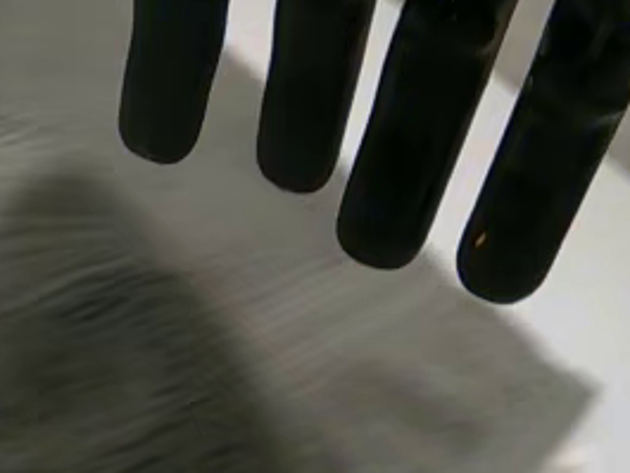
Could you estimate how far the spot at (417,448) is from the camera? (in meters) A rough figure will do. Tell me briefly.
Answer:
It's about 0.31 m away.
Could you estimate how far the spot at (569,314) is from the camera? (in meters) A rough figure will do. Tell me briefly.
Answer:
It's about 0.45 m away.
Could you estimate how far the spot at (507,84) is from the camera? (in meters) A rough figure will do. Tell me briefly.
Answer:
It's about 0.69 m away.
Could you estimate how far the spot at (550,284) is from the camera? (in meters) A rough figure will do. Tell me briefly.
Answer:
It's about 0.47 m away.
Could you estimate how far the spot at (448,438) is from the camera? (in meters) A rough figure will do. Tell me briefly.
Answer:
It's about 0.32 m away.
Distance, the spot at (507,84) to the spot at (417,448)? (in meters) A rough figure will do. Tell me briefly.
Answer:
Just about 0.43 m.
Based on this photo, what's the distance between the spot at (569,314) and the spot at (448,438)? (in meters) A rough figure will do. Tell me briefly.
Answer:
roughly 0.15 m
